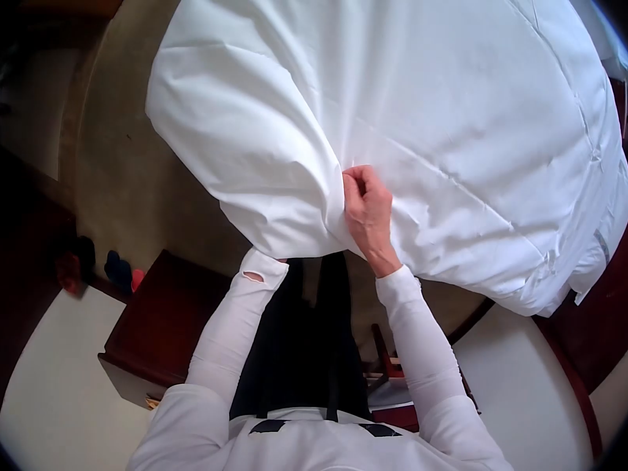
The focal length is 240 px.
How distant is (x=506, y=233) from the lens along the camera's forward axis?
0.439 meters

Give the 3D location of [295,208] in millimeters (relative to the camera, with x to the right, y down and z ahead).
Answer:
(-23, -34, 301)

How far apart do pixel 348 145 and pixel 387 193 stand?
8.6cm

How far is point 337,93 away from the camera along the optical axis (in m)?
0.276

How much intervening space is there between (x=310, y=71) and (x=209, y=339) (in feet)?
1.248

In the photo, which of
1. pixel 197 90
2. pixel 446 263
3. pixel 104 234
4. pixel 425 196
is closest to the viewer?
pixel 197 90

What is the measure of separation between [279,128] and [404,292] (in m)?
0.249

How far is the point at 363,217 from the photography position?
11.75 inches

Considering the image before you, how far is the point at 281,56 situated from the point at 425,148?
0.247 metres

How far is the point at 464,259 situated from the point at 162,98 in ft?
2.109

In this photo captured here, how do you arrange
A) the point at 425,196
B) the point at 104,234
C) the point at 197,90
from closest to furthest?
1. the point at 197,90
2. the point at 425,196
3. the point at 104,234

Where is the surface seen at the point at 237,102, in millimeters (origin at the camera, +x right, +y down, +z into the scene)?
(-89, -158, 245)

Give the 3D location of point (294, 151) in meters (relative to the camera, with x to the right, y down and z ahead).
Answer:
(-0.022, -0.094, 0.261)

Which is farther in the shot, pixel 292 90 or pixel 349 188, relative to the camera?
pixel 349 188

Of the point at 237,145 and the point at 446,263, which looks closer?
the point at 237,145

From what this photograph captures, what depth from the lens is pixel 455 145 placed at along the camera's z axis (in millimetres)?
327

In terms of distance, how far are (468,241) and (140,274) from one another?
1.421 m

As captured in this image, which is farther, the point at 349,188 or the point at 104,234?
the point at 104,234

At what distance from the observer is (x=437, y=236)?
41.7cm

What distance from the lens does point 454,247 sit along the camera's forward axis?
0.436 m

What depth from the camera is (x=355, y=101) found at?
284 mm

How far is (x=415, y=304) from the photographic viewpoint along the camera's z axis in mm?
289

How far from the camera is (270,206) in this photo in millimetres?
295
